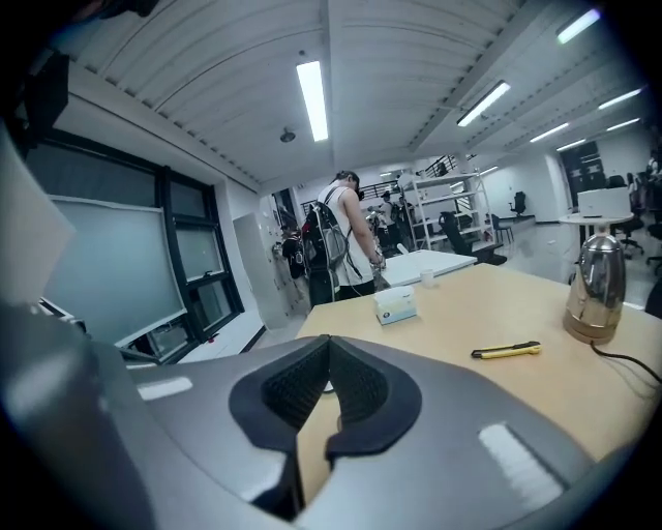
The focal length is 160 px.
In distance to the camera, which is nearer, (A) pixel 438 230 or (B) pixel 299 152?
(B) pixel 299 152

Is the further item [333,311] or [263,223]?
[263,223]

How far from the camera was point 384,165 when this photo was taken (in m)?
3.352

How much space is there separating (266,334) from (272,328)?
0.556 feet

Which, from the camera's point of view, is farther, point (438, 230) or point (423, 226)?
point (438, 230)

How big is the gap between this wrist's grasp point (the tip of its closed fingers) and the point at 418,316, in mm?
497

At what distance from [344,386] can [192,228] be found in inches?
102.23

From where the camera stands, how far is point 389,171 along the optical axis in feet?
13.837

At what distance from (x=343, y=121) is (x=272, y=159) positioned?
1481 millimetres

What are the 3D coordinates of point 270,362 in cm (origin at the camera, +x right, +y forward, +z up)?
(-3.0, 6.7, -5.3)

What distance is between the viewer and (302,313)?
8.652ft

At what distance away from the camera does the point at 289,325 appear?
7.517 feet

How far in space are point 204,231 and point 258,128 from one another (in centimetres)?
169.3

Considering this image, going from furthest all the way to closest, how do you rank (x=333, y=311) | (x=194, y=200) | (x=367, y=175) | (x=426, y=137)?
(x=367, y=175)
(x=426, y=137)
(x=194, y=200)
(x=333, y=311)

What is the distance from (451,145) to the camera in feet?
9.457

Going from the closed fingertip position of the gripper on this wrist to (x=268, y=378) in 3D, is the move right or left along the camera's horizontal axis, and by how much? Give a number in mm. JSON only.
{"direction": "left", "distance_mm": 21}

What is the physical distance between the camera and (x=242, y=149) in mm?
2027

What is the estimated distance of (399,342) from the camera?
0.384 meters

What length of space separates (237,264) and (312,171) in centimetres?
261.5

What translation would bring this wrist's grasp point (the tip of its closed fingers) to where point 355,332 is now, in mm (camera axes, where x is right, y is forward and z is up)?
(91, 390, -203)

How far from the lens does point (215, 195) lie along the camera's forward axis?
2198mm

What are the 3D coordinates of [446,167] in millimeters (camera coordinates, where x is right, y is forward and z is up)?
(3285, 3478, 2565)

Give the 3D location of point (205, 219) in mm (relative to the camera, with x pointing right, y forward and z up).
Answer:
(-1876, 1943, 561)

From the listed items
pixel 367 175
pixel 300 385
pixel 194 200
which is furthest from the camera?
pixel 367 175

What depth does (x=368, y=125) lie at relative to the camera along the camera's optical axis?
221.1 cm

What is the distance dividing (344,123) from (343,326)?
2861 mm

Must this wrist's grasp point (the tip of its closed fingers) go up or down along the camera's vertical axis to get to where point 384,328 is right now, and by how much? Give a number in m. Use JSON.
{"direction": "down", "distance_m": 0.179}
